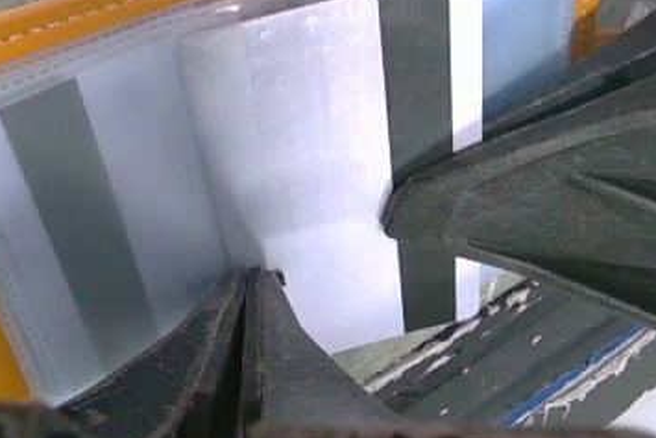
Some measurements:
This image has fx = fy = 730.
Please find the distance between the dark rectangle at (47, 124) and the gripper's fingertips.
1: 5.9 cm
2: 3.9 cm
1

